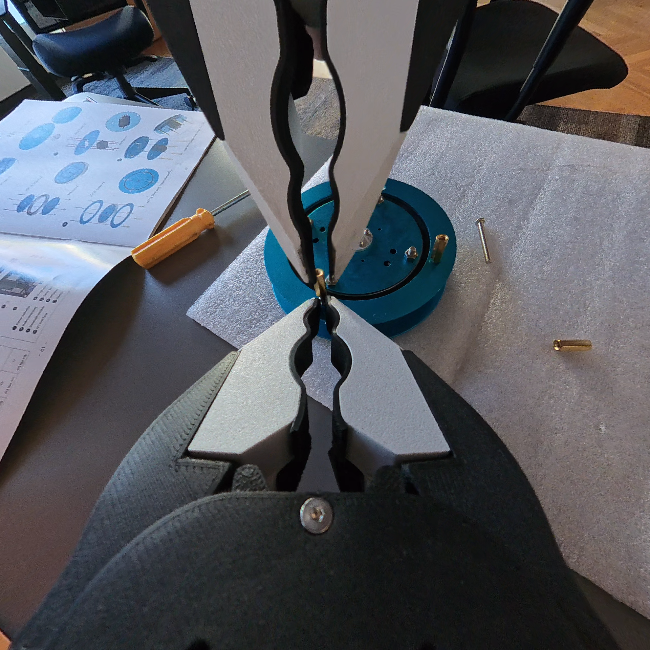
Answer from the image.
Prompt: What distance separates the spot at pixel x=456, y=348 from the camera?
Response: About 160 millimetres

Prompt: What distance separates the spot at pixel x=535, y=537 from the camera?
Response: About 50 millimetres

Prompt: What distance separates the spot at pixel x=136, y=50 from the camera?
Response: About 1281 millimetres

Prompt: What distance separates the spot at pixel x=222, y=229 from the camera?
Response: About 234 millimetres

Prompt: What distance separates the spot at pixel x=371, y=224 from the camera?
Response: About 177 millimetres

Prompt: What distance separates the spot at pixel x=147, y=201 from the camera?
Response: About 259 millimetres

